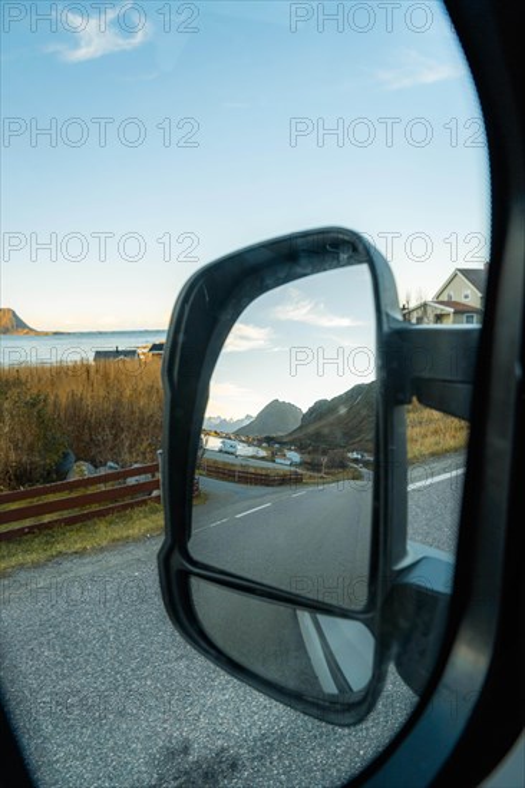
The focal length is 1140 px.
- Say the depth of the spot at pixel (446, 361). Roughly is fine. Reply in plain English.
- 878 mm, roughly.
- If I'm looking through this camera, how far away is the mirror glass at (293, 441)? Roughly is fine. Reply in plain English.
- That's 932 mm.
- Camera distance of the black mirror housing? Roughly is fine. Reply in plain English.
- I'd say 927 mm.
- Does the gap between the lens and the mirror arm at (419, 618) exceed 2000 mm? Return a boolean.
- False
- How far from the camera would you say the car side mirror is? Roughly is fine. Reply in plain English.
- It's roughly 937 mm from the lens.
- Where along the depth axis is the mirror mount at (433, 366), counting from the camera? Roughly is fine. Reply in plain English.
- I'd say 874 mm.
- How far from the mirror mount at (433, 366) is the car side mirror at (301, 537)? Roughly is fine. Reply in plain English.
- roughly 182 mm
- How far into the scene is the spot at pixel (379, 467), counting from the camera? Roughly is fine. Reply in plain English.
- Roughly 882 mm.
